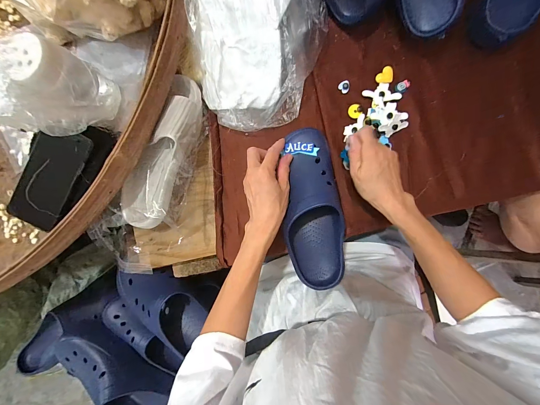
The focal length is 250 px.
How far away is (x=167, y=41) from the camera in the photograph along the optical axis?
14.37 inches

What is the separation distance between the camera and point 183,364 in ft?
1.095

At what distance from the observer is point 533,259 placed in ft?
2.336

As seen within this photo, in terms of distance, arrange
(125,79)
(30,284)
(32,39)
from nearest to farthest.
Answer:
(32,39) < (125,79) < (30,284)

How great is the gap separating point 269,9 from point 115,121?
12.17 inches

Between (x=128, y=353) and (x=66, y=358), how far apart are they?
4.95 inches

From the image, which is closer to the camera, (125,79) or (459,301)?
(459,301)

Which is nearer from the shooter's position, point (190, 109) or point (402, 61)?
point (190, 109)

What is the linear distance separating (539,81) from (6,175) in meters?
0.962

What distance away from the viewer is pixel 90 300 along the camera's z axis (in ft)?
2.164

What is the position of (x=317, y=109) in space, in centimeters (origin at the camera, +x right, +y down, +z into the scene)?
(8.7, -17.0, 46.4)

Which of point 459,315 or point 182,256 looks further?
point 182,256

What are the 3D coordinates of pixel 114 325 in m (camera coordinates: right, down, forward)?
(-0.339, 0.267, 0.550)

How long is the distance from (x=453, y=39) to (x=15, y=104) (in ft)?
2.180

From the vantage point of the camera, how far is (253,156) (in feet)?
1.262

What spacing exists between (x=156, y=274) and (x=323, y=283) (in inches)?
12.85

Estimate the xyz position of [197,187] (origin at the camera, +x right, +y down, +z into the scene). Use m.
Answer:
(-0.134, -0.027, 0.469)

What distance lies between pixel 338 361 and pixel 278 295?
8.84 inches

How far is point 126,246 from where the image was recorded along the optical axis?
445mm

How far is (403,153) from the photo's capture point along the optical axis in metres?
0.452

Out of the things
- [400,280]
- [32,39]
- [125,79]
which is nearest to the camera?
[32,39]

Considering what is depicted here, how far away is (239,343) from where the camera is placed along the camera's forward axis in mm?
348

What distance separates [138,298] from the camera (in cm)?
50.2
